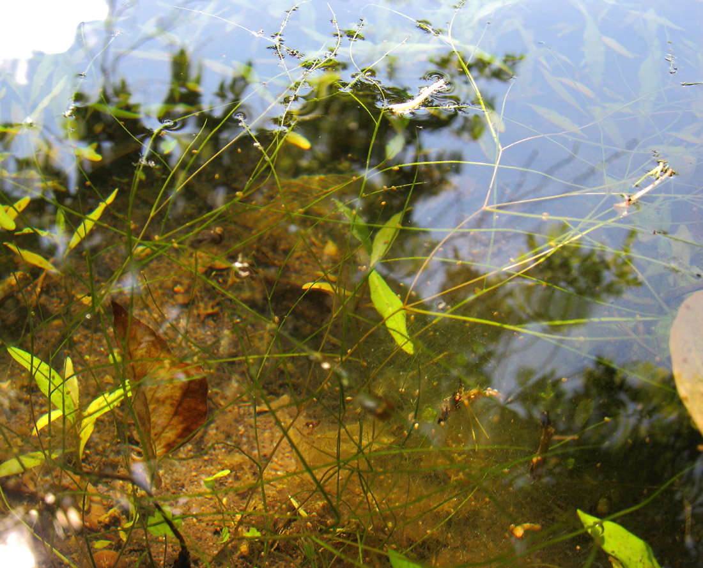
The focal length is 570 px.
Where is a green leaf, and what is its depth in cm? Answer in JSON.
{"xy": [390, 310], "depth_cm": 30.1}
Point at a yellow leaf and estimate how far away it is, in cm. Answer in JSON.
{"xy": [90, 221], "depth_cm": 33.9}
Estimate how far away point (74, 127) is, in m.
0.402
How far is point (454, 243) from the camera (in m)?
0.350
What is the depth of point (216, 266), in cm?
34.2
